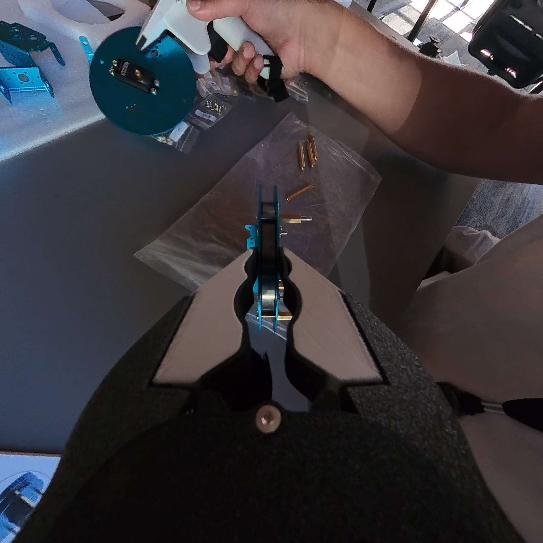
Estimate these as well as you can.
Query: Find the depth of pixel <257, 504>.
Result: 0.040 m
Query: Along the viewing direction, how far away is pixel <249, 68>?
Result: 0.293 m
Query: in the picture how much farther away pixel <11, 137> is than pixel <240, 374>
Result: 0.174 m
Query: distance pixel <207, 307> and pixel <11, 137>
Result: 0.339 m
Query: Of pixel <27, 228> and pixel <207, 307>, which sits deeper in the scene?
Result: pixel <27, 228>
